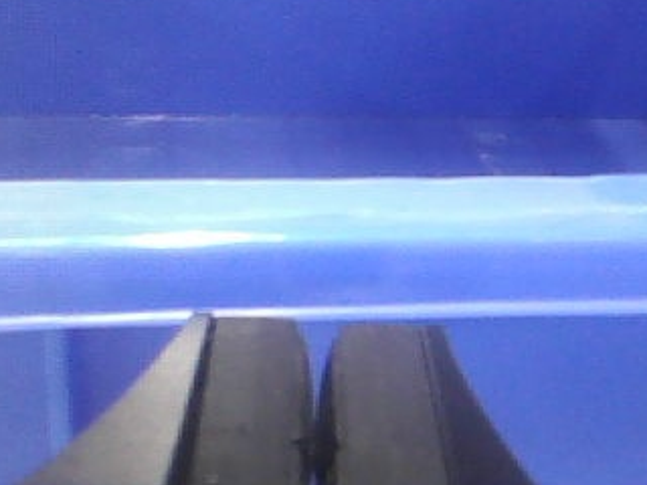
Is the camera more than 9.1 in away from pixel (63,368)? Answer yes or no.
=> no
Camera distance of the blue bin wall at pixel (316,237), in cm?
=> 13.1 cm
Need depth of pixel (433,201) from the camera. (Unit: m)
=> 0.138 m
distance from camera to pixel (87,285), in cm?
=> 12.8 cm
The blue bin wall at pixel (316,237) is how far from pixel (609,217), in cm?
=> 4.4 cm
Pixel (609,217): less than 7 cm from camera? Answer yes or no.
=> no
